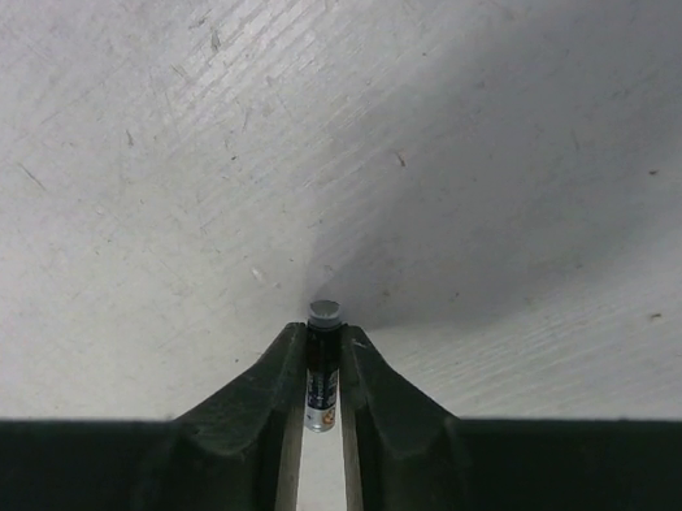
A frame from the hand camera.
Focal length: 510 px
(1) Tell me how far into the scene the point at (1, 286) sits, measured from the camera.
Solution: approx. 17.2 cm
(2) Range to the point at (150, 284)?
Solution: approx. 16.0 cm
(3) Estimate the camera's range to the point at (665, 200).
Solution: approx. 12.2 cm
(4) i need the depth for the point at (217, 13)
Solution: approx. 11.7 cm
